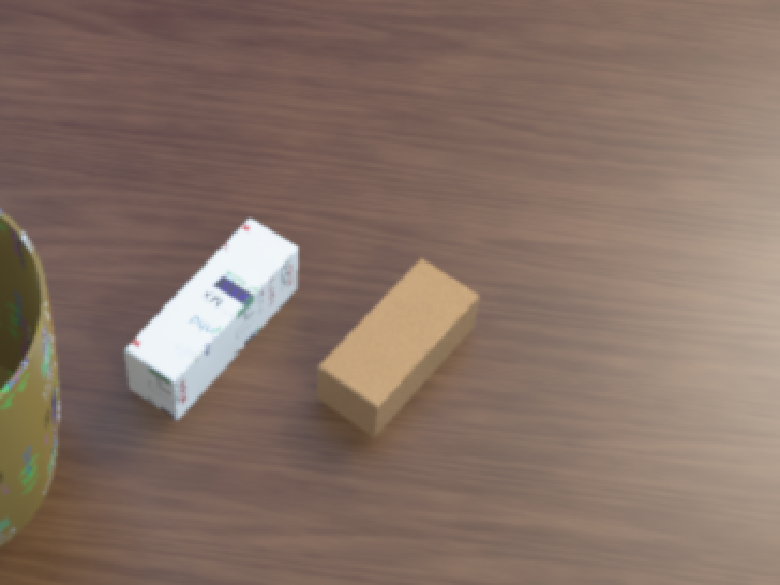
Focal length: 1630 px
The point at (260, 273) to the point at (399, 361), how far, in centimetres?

7.7cm.

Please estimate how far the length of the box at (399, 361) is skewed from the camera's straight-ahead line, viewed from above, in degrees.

32°.

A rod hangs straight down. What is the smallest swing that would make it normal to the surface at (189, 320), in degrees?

0°.

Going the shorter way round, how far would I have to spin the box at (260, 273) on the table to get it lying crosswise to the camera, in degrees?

56°.

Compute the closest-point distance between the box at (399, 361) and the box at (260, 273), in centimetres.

4.4cm.

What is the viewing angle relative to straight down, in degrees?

35°.

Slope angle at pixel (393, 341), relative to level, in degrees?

0°.

